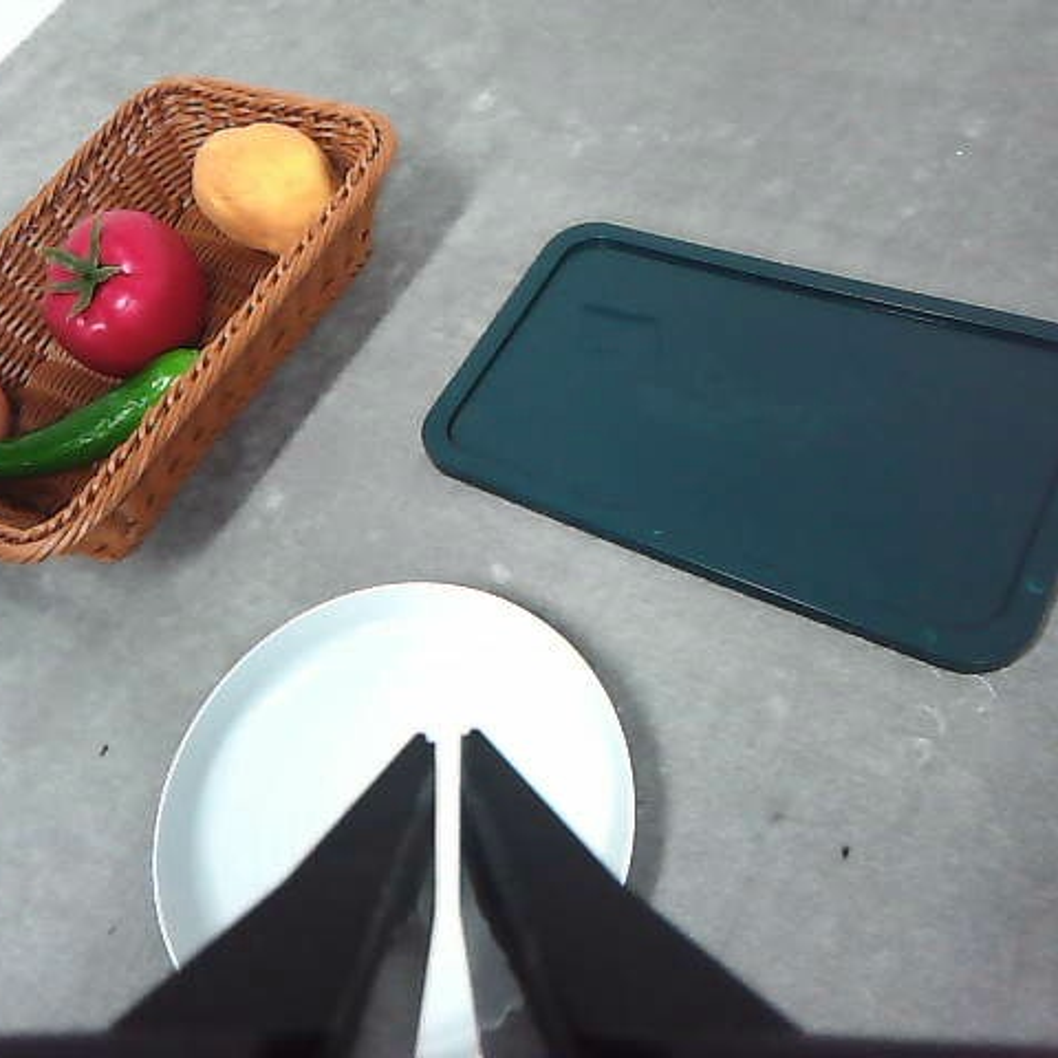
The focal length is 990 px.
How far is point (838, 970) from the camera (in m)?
0.322
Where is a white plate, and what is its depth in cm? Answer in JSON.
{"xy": [318, 752], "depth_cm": 40.1}
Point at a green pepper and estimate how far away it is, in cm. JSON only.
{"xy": [54, 437], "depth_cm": 49.0}
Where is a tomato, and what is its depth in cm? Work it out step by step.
Location: (128, 294)
Endpoints: (48, 327), (195, 251)
Span in the image = √((195 − 48)² + (327 − 251)²) = 165 px
Real span ≈ 8.3 cm
Distance from the camera = focal length × real span ÷ span in the image = 990 × 8.3 ÷ 165 = 49.8 cm
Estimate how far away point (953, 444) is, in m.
0.403
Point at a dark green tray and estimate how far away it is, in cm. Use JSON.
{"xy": [790, 441], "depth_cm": 42.3}
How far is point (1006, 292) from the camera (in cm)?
44.0
